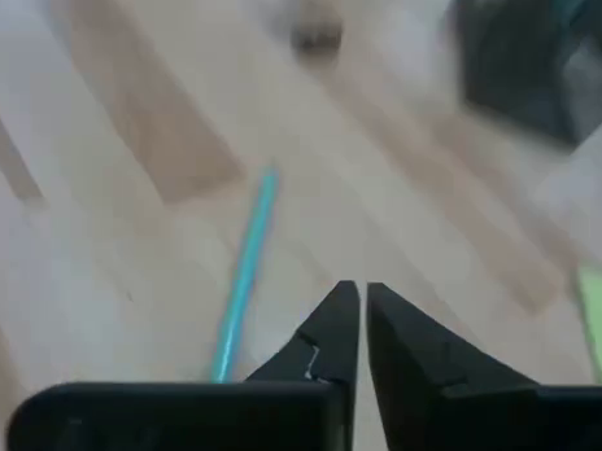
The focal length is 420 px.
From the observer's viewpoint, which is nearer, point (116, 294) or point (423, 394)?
point (423, 394)

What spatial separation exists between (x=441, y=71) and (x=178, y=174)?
245mm

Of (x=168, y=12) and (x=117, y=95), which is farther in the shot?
(x=168, y=12)

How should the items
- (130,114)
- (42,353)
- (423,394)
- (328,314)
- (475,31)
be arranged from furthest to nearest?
1. (475,31)
2. (130,114)
3. (42,353)
4. (328,314)
5. (423,394)

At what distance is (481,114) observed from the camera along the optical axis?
1.070 ft

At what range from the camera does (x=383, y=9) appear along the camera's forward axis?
381 millimetres

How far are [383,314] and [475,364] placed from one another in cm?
2.4

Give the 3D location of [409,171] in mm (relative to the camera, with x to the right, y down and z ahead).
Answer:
(69, -34, 264)

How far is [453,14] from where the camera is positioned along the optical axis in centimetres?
41.8

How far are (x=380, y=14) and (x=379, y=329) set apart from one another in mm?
361

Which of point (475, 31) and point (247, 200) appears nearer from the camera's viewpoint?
point (247, 200)

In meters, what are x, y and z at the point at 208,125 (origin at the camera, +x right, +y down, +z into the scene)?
(-0.052, -0.056, 0.240)

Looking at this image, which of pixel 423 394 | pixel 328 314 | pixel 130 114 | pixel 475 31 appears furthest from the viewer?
pixel 475 31

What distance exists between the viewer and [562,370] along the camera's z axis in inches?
8.20

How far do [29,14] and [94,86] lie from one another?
0.225ft

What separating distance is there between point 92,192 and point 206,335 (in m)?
0.085

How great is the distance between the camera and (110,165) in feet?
0.680

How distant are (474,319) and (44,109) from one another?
24.1 cm

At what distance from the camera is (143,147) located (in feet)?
0.718

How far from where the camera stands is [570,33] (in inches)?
14.01

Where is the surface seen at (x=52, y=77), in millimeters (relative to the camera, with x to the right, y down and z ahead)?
(-132, -79, 230)

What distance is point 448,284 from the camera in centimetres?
22.1

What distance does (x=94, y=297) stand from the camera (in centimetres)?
17.0
